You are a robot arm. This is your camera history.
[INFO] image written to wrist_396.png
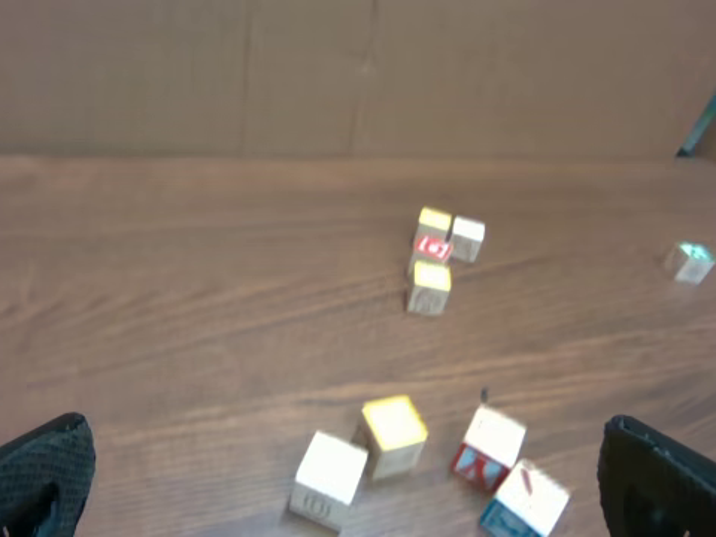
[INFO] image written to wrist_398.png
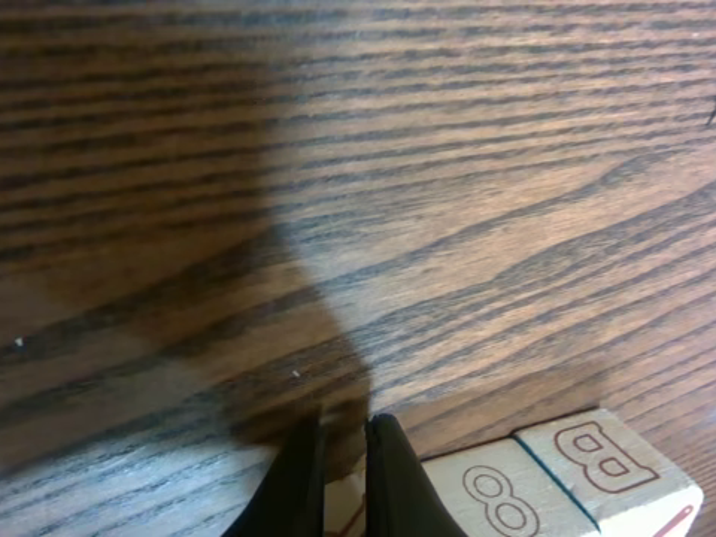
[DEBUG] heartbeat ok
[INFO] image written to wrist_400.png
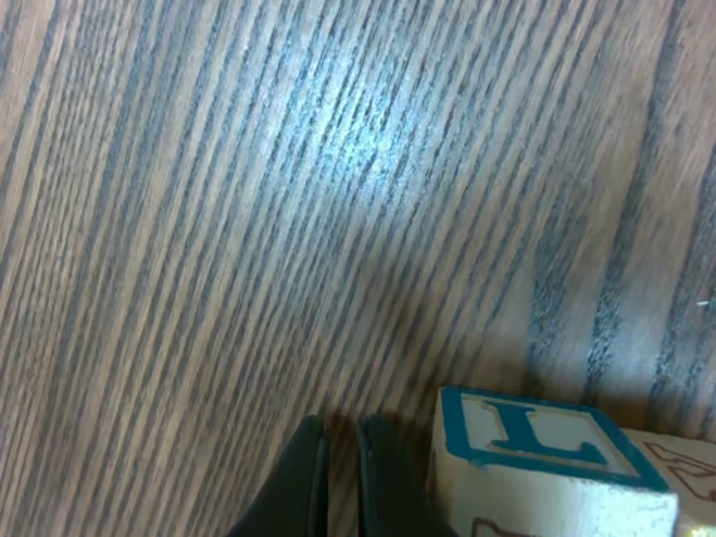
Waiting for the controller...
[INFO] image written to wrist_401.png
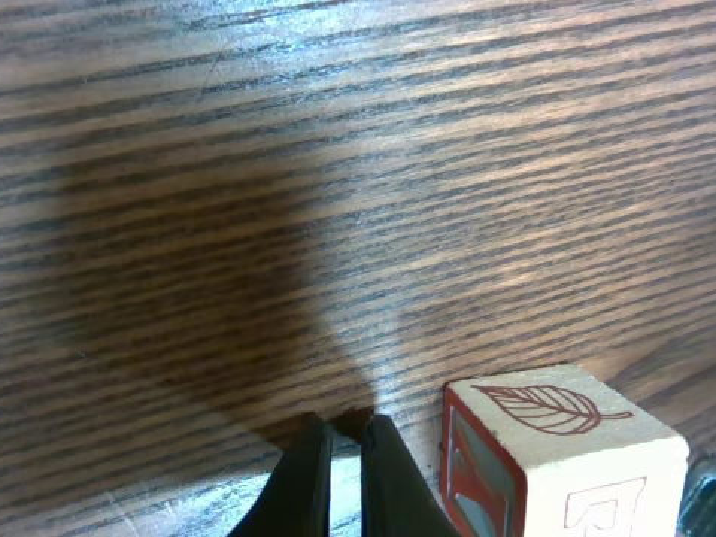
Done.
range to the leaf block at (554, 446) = 8.0cm.
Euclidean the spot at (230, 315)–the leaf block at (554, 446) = 5.9cm.
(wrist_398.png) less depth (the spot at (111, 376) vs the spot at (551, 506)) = The spot at (111, 376).
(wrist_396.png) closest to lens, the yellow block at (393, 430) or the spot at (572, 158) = The yellow block at (393, 430).
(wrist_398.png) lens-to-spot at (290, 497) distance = 6.3cm.
